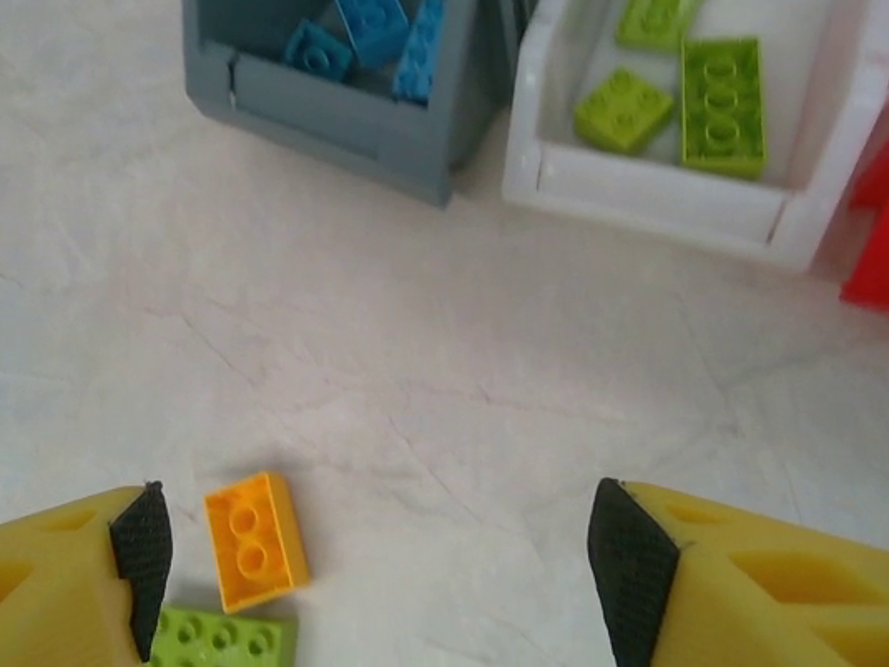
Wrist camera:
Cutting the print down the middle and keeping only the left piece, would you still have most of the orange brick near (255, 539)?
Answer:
yes
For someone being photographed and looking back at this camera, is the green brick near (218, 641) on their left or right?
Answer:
right
